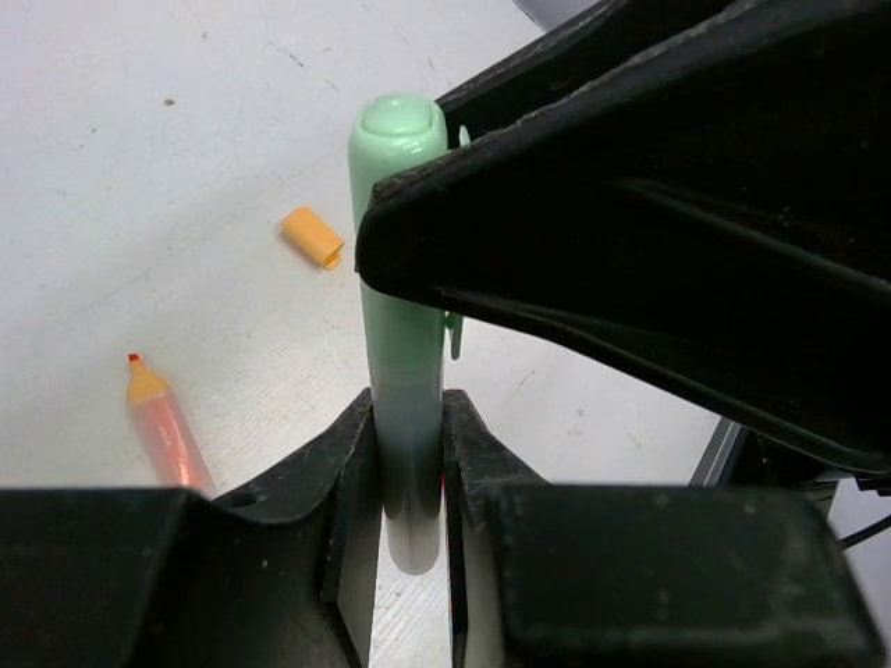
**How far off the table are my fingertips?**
I'd estimate 20.4 cm.

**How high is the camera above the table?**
It's 34.0 cm up.

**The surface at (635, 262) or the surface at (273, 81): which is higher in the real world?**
It's the surface at (635, 262).

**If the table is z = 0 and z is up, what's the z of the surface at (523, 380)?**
Its height is 0.0 cm.

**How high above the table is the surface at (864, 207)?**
Its height is 31.0 cm.

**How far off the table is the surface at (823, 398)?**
It's 29.1 cm up.

